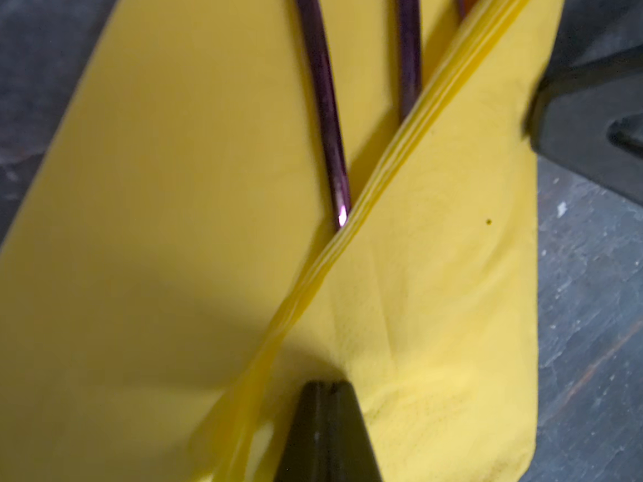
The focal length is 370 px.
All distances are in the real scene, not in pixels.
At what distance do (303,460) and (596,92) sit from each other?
0.095m

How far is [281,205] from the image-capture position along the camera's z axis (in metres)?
0.076

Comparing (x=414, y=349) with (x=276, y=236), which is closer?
(x=276, y=236)

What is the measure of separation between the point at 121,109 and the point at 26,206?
0.021 m

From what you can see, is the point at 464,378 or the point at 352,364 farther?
the point at 464,378

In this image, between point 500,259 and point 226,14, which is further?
point 500,259

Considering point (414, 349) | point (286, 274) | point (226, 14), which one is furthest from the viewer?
point (414, 349)

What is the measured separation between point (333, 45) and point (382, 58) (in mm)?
11

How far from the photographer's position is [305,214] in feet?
0.258

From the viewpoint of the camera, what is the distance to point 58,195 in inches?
2.39

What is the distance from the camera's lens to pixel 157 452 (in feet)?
0.284

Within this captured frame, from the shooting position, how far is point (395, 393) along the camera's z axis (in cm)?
10.5

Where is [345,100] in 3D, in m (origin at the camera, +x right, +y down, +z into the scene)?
(0.005, -0.026, 0.072)

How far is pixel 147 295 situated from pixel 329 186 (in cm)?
4.0

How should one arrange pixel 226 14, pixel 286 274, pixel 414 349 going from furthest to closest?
pixel 414 349 → pixel 286 274 → pixel 226 14

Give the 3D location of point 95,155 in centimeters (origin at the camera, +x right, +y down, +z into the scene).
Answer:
(-3.7, -1.3, 6.0)

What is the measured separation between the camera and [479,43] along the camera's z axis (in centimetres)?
7.4

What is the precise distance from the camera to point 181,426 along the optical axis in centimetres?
8.7

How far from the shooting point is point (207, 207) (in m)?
0.070

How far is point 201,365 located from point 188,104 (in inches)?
1.99

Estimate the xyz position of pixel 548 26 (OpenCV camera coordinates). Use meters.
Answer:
(0.054, -0.048, 0.083)

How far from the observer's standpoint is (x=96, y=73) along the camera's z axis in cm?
5.6

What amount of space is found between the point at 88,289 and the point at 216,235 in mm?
23
